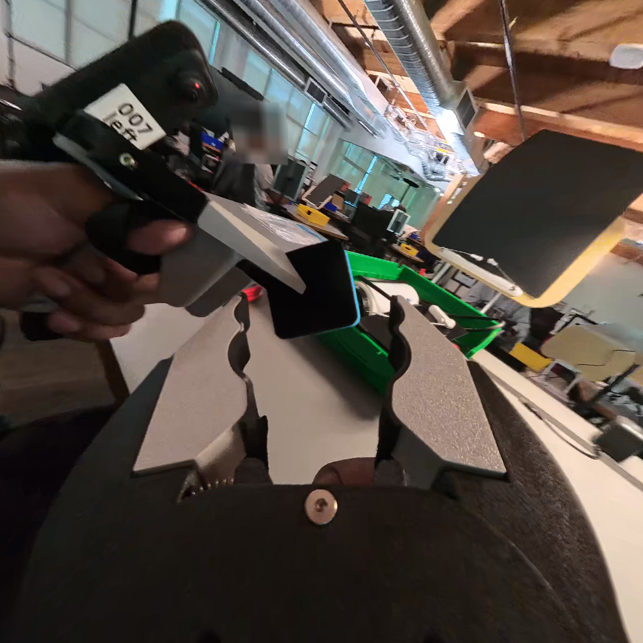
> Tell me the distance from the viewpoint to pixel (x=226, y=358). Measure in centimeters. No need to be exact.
9 centimeters
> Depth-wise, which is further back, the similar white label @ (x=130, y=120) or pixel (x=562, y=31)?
Pixel (x=562, y=31)
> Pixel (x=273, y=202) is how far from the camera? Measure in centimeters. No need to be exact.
240 centimeters
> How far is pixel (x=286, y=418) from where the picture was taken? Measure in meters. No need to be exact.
0.22 meters
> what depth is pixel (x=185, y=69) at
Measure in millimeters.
167 millimeters
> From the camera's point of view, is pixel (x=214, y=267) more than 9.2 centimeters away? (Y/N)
Y
